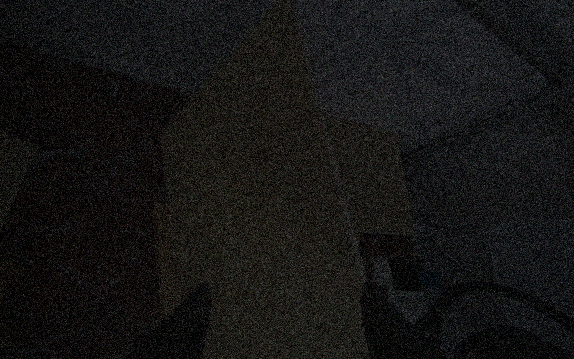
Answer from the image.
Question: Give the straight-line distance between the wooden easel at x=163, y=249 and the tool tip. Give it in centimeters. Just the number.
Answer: 31.4

